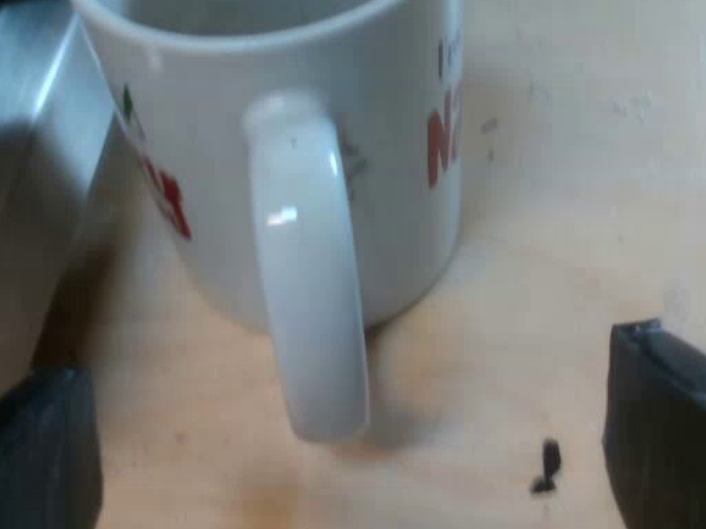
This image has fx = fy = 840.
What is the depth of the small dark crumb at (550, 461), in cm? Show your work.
Actual span ≈ 1.3 cm
Edges: (541, 495), (556, 440)
Span in pixels = sqrt((556 - 541)^2 + (495 - 440)^2) = 57 px
Distance = focal length * actual span / span in pixels = 840 * 1.3 / 57 = 19.2 cm
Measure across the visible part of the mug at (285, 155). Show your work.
Actual span ≈ 7.5 cm
Edges: (137, 155), (460, 155)
Span in pixels = 460 - 137 = 323 px
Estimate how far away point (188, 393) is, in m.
0.212
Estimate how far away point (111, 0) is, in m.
0.177
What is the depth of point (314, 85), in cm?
15.7
